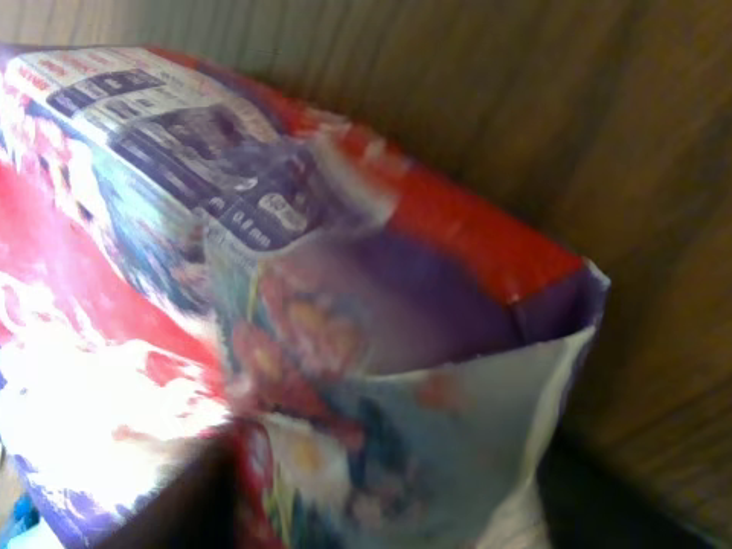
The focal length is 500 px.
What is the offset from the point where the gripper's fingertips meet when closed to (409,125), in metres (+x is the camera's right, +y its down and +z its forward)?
(0.007, -0.064, 0.004)

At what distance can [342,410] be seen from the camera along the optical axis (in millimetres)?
61

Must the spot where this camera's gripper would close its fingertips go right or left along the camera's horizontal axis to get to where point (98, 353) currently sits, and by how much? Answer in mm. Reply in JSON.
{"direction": "left", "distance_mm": 50}

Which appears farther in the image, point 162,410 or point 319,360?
point 162,410

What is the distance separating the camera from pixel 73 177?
3.20 inches

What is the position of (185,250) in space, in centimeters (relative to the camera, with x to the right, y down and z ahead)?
(-2.5, -0.3, 7.0)

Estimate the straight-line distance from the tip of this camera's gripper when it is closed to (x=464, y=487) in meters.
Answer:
0.035

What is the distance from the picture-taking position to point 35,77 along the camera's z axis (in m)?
0.088

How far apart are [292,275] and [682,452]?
71 millimetres

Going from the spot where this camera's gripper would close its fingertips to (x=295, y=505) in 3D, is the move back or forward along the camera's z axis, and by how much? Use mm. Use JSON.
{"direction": "back", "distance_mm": 30}

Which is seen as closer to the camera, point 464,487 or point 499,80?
point 464,487

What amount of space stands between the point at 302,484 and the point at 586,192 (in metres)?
0.063

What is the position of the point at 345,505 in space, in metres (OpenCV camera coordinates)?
(-0.003, 0.029, 0.062)

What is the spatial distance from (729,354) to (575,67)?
0.167 ft

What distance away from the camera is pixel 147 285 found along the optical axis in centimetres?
7.6

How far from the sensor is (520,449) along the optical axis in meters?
0.065

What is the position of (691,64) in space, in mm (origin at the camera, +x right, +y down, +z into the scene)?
(47, -30, 70)

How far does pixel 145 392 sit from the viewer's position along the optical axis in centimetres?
8.4

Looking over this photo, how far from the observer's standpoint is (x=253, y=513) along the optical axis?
0.071 metres

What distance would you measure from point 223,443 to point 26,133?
64mm

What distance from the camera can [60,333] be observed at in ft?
0.315

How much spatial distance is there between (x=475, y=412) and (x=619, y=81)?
0.182 ft

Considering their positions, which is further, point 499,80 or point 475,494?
point 499,80

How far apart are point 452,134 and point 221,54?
70mm

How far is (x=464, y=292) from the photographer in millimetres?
64
